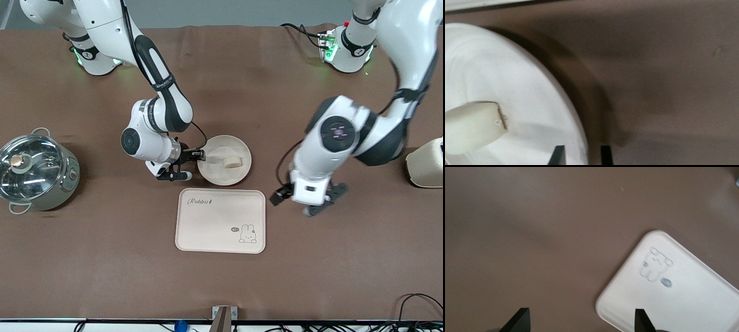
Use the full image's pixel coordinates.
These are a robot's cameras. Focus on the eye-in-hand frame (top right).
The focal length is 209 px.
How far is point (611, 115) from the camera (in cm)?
15.1
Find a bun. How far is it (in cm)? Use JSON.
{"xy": [471, 126], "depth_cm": 17.9}
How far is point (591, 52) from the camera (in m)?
0.141
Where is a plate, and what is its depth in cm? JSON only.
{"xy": [486, 70], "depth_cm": 18.7}
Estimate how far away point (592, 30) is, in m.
0.135
